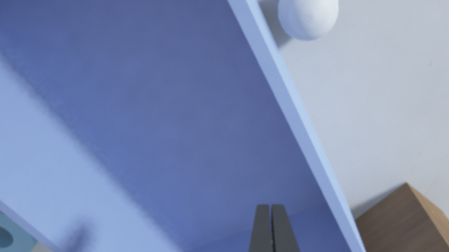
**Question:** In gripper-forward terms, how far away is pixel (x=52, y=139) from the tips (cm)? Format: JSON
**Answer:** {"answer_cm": 9.4}

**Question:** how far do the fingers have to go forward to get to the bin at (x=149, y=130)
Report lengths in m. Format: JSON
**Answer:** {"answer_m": 0.115}

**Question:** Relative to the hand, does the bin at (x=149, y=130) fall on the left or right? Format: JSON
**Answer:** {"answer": "left"}

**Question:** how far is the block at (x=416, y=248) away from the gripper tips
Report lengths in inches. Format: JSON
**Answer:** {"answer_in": 6.5}

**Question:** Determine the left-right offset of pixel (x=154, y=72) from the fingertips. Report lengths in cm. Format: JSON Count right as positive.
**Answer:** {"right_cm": -7.6}

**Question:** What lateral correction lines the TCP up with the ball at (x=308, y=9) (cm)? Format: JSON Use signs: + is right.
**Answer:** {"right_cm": 2.4}

